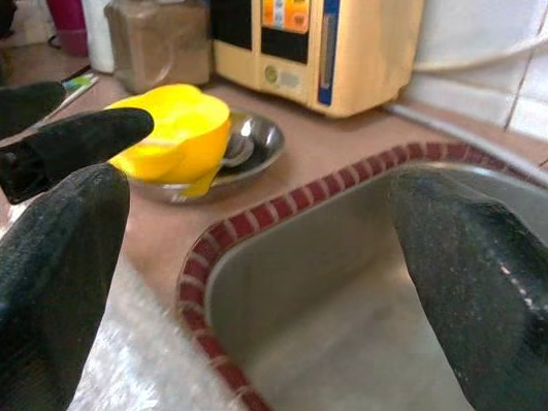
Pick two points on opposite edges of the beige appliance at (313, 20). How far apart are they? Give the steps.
Real span ≈ 24.2 cm
Edge pixels: (213, 20), (420, 20)
Span in the image = 420 - 213 = 207 px
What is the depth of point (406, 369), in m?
0.366
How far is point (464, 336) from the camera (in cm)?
7.0
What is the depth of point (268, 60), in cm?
45.7
